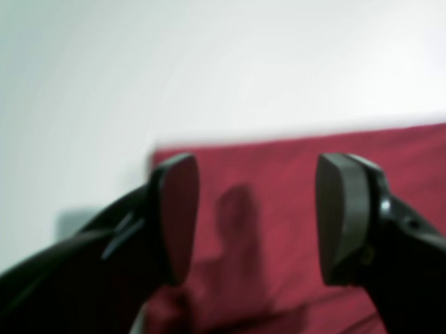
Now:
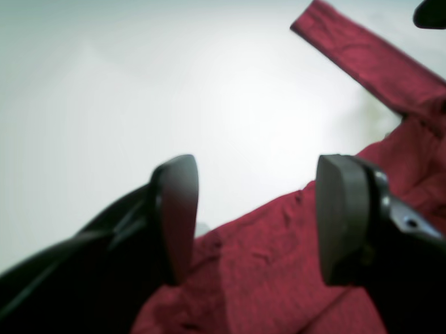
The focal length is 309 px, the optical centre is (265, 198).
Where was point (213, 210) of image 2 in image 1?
out of view
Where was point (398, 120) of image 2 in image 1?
out of view
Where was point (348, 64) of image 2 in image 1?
out of view
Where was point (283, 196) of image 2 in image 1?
out of view
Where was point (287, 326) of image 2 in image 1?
out of view
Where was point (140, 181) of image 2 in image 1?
out of view
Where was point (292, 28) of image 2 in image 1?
out of view
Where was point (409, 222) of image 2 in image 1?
on the gripper
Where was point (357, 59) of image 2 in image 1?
out of view
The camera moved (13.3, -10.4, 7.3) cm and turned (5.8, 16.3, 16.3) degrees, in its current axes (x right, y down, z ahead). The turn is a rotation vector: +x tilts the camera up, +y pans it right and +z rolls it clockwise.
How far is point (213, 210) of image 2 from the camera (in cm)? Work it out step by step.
Same point in image 1: out of view, so can't triangulate
Estimated depth ≈ 23.6 cm
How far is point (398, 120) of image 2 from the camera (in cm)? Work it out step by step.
Same point in image 1: out of view, so can't triangulate
Estimated depth ≈ 36.6 cm
